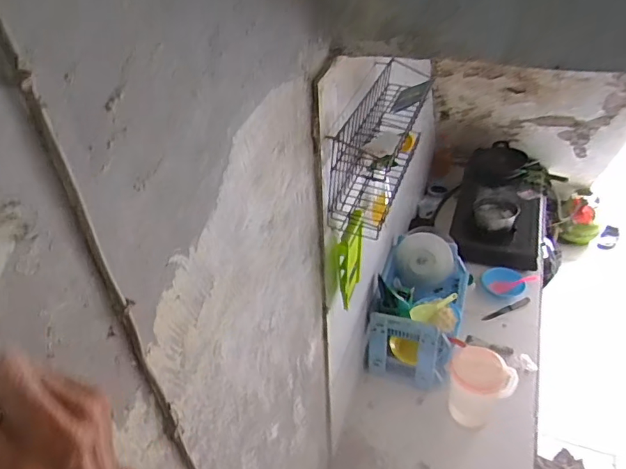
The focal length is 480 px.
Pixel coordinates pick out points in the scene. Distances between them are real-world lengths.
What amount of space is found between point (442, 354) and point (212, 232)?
1278mm

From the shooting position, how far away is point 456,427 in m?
1.644

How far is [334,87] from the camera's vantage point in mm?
851

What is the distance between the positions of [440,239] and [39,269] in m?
1.665

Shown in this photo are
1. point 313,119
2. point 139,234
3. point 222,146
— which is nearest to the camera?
point 139,234

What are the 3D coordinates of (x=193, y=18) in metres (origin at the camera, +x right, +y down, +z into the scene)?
(-0.113, -0.204, 0.450)

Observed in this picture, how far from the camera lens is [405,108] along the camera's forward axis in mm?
1039

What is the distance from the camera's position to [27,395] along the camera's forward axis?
0.236m

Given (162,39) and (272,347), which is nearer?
(162,39)

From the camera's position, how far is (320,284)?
1.053 m

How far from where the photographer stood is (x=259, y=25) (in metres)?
0.572

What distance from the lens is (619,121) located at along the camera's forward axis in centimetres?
223.5

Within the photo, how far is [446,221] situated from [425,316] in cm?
91.0

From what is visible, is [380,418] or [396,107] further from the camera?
[380,418]

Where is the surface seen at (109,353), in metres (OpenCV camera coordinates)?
(-0.185, 0.108, 0.425)

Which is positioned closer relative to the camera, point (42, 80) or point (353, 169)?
point (42, 80)

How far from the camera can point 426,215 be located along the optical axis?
8.312 feet

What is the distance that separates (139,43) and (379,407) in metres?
1.564

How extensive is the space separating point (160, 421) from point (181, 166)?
28.6 centimetres

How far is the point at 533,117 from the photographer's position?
2.344 meters

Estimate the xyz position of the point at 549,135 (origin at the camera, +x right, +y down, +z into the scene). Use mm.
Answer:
(1159, -487, 2487)

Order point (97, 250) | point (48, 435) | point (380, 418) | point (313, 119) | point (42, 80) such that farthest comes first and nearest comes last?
point (380, 418) → point (313, 119) → point (97, 250) → point (42, 80) → point (48, 435)

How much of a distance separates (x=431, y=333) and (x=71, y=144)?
57.31 inches
